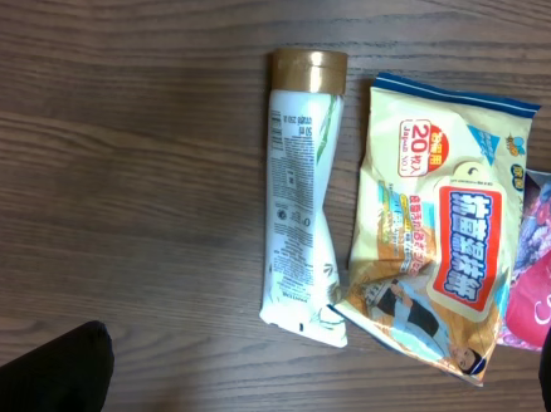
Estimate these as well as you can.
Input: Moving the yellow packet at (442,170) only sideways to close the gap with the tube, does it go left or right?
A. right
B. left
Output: B
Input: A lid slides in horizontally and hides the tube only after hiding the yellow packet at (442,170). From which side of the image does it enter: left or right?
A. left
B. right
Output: B
